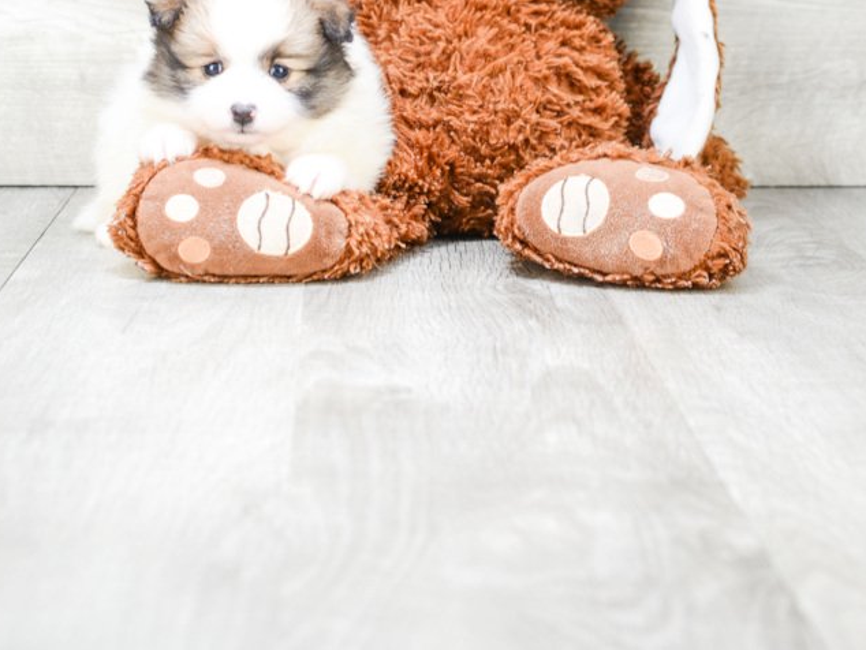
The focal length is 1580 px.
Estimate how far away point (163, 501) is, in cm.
89.0
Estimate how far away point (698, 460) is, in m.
0.93
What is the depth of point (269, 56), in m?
1.20
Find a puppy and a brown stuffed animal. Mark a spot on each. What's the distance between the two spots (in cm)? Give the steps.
Puppy: pixel (247, 83), depth ~ 119.2 cm
Brown stuffed animal: pixel (497, 73), depth ~ 129.8 cm
Offset in the image plane ~ 20.0 cm
Depth offset = 129.8 - 119.2 = 10.6 cm
Straight-line distance = sqrt(offset in the image plane**2 + depth offset**2) = sqrt(20.0**2 + 10.6**2) = 22.6 cm
